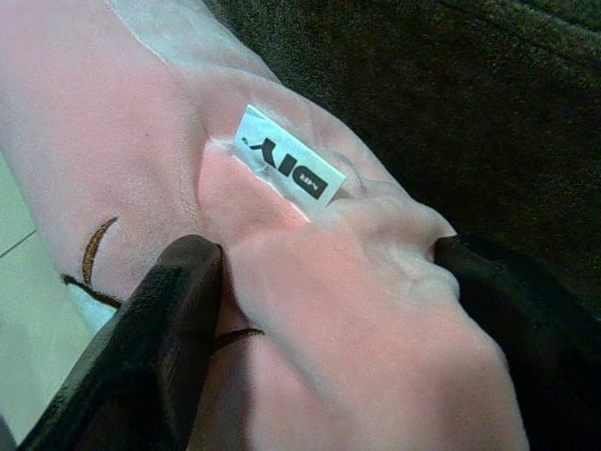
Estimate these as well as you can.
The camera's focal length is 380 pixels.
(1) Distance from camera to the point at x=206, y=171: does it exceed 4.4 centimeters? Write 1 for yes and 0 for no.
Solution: 1
